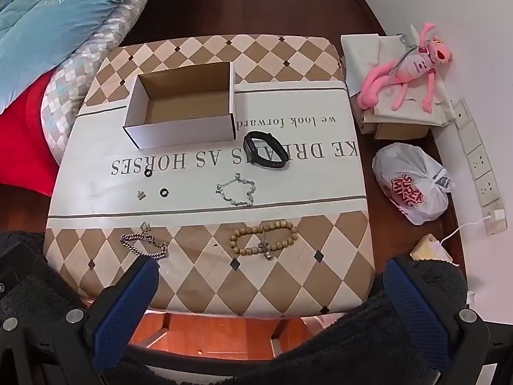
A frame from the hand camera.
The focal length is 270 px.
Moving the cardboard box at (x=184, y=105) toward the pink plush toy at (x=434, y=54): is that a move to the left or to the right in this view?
Right

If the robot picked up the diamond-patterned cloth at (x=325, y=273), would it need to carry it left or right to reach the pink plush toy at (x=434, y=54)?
Right

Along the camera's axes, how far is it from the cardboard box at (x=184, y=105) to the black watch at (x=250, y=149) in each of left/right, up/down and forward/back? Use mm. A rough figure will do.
Right by 132 millimeters, down by 94 millimeters, back by 68 millimeters

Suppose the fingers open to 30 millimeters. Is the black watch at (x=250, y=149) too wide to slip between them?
Yes

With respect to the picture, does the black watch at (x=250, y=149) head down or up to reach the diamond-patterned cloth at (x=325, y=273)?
Down

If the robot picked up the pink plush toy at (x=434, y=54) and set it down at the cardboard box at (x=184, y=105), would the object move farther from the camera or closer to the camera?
Closer

